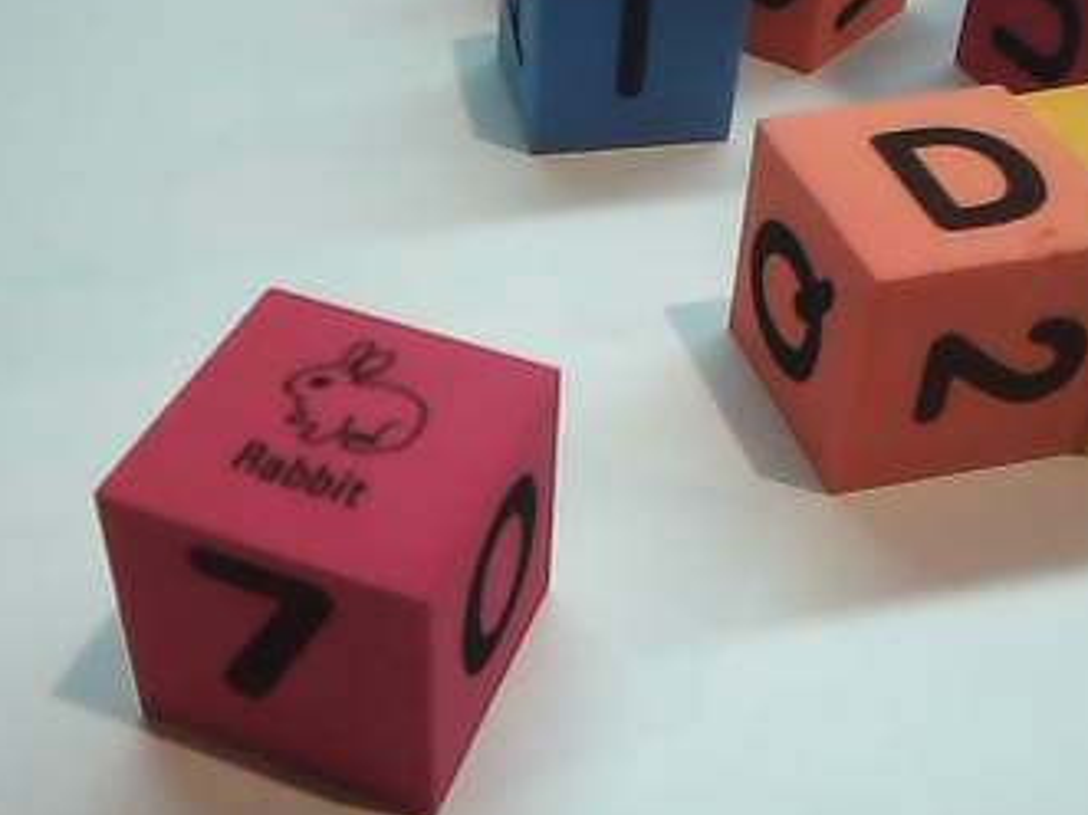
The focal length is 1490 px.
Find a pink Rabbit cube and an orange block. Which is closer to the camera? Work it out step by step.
Pink Rabbit cube: at (333, 511), depth ≈ 20.3 cm
Orange block: at (938, 264), depth ≈ 24.5 cm
Compare the depths: 20.3 < 24.5
Closer: pink Rabbit cube
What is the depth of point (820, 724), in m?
0.236
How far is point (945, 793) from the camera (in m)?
0.227
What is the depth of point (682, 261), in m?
0.328
